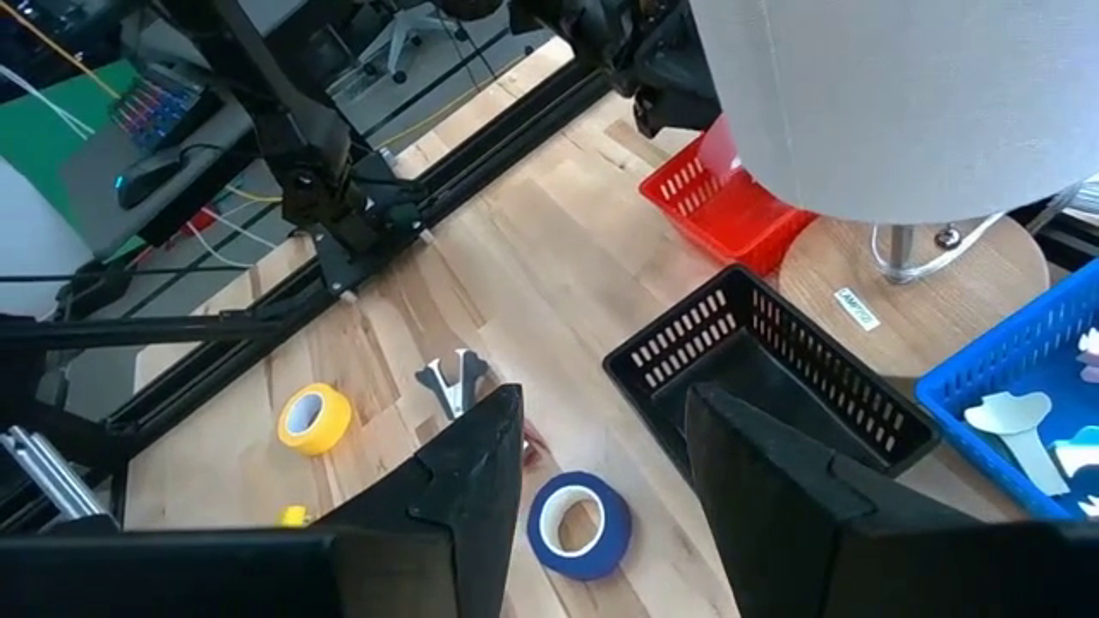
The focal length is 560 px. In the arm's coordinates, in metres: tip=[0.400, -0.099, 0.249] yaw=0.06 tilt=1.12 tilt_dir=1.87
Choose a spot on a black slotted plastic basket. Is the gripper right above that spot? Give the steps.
Black slotted plastic basket: pixel (734, 340)
Spot straight below the gripper: below the picture
Error right in the picture: about 0.006 m
Error up in the picture: about 0.174 m
Picture right, in the arm's axes = (cos(yaw), sin(yaw)) = (cos(0.06), sin(0.06)) = (0.998, 0.060)
Picture up, in the arm's axes = (-sin(yaw), cos(yaw)) = (-0.060, 0.998)
Move = error right * picture right + error up * picture up = 0.006 * (0.998, 0.060) + 0.174 * (-0.060, 0.998) = (-0.004, 0.174) m
Goal = tip + move = (0.400, -0.099) + (-0.004, 0.174) = (0.396, 0.075) m
Length of the move = sqrt((-0.004)^2 + 0.174^2) = 0.174 m
Lined up (within 0.02 m)? 0.174 >= 0.02, so no
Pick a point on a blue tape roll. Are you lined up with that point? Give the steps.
Blue tape roll: pixel (589, 563)
Spot straight below the gripper: below the picture
Error right in the picture: about -0.101 m
Error up in the picture: about 0.040 m
Picture right, in the arm's axes = (cos(yaw), sin(yaw)) = (cos(0.06), sin(0.06)) = (0.998, 0.060)
Picture up, in the arm's axes = (-sin(yaw), cos(yaw)) = (-0.060, 0.998)
Move = error right * picture right + error up * picture up = -0.101 * (0.998, 0.060) + 0.040 * (-0.060, 0.998) = (-0.103, 0.034) m
Goal = tip + move = (0.400, -0.099) + (-0.103, 0.034) = (0.297, -0.065) m
Length of the move = sqrt((-0.103)^2 + 0.034^2) = 0.108 m
Lined up (within 0.02 m)? 0.108 >= 0.02, so no
